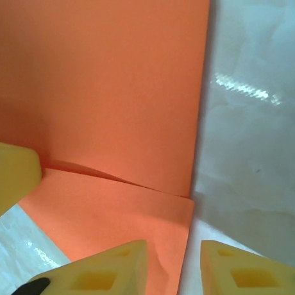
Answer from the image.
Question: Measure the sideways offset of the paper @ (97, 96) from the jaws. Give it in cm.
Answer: left by 3 cm

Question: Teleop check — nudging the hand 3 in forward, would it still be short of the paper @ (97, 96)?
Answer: no

